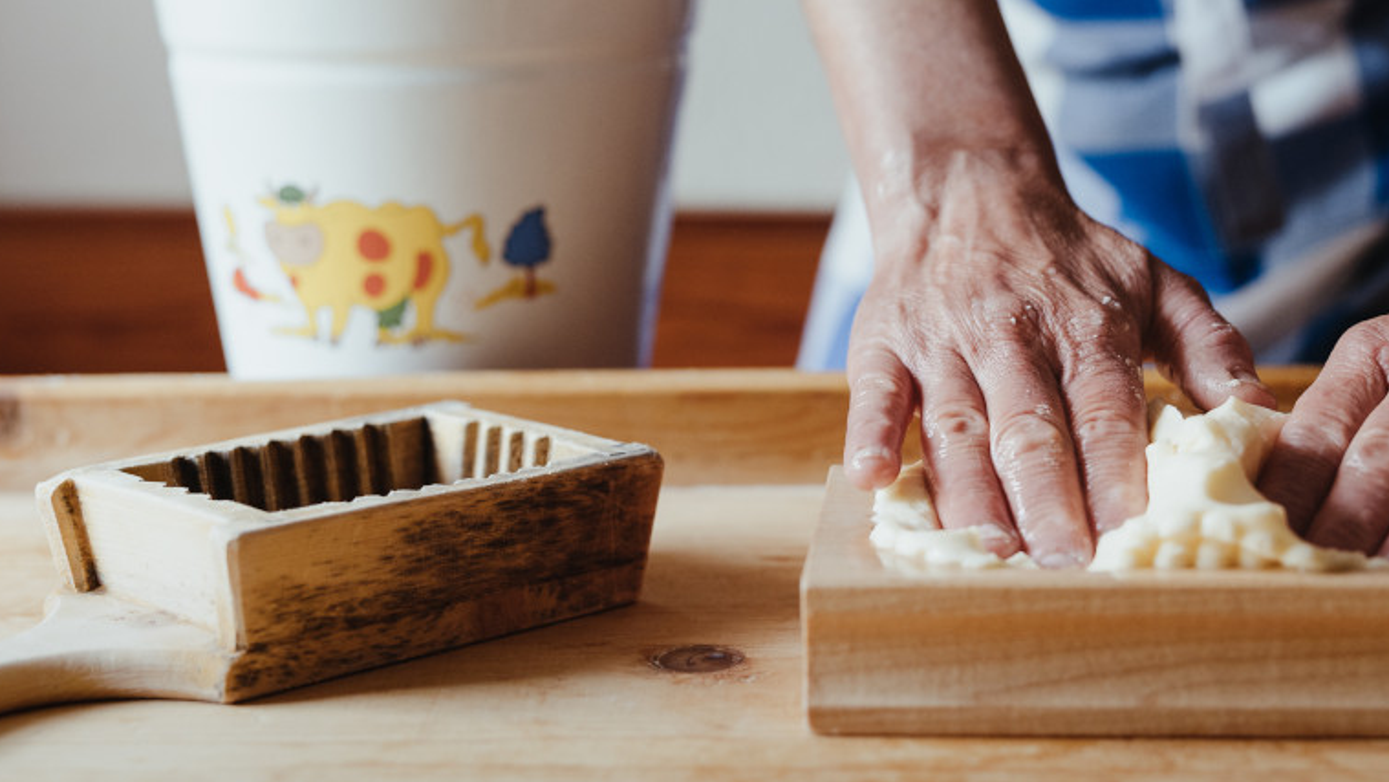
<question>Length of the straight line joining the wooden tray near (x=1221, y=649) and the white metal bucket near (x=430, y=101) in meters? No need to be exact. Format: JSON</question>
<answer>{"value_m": 0.53}</answer>
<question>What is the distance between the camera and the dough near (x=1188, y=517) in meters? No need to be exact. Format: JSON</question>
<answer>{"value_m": 0.80}</answer>
